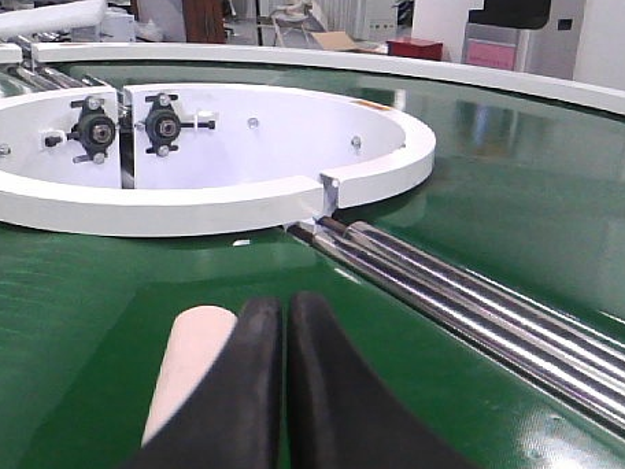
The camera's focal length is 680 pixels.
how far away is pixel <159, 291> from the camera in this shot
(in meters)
0.541 m.
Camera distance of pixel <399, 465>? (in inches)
2.9 in.
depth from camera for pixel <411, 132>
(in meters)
0.899 m.
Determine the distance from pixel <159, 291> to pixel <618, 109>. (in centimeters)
104.0 cm.
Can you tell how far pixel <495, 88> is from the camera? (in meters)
1.490 m.
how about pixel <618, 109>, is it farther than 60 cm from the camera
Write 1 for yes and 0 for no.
1
